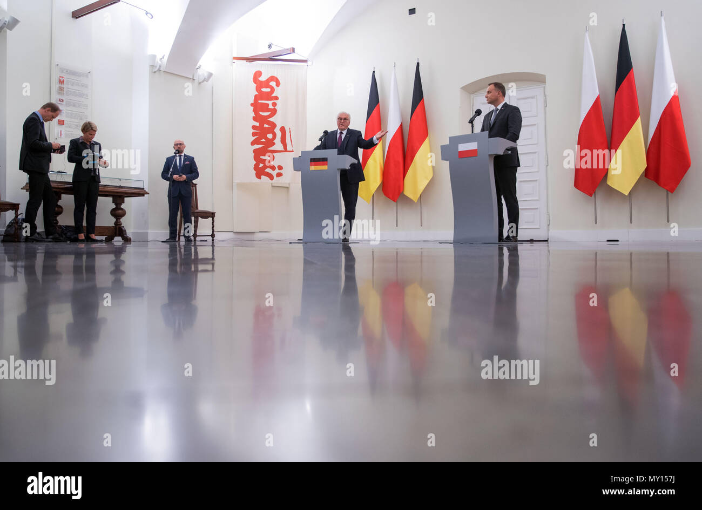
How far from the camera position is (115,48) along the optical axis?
243 inches

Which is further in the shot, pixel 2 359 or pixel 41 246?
pixel 41 246

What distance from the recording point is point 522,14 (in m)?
5.79

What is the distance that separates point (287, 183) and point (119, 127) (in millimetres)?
2394

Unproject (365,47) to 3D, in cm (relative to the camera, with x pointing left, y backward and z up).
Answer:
(-22, -698, 304)

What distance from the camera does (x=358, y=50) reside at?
705cm

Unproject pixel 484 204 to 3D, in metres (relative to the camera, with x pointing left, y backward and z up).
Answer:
(-0.99, -3.52, 0.38)

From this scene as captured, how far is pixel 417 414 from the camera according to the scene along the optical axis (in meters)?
0.23

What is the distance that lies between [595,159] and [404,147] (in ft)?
7.68

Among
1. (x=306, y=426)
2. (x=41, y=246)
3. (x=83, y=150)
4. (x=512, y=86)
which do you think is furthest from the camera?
(x=512, y=86)

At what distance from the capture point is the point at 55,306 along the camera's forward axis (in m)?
0.57

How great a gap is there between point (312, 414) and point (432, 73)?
6772 millimetres

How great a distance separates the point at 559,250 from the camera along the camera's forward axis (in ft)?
8.09

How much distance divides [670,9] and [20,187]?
7.29m

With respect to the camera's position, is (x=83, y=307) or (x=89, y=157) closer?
(x=83, y=307)

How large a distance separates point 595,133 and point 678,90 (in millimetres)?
867

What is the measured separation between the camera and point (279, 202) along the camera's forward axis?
7.53m

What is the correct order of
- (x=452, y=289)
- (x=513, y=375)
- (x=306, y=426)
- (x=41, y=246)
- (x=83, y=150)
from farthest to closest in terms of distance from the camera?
(x=83, y=150), (x=41, y=246), (x=452, y=289), (x=513, y=375), (x=306, y=426)

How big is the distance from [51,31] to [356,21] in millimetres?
3969

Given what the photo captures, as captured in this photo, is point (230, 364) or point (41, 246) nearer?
point (230, 364)

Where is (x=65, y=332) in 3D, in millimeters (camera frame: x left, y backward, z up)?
(247, -413, -67)

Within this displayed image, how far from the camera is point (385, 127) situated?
6.71 metres

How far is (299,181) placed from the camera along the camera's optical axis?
7.18m
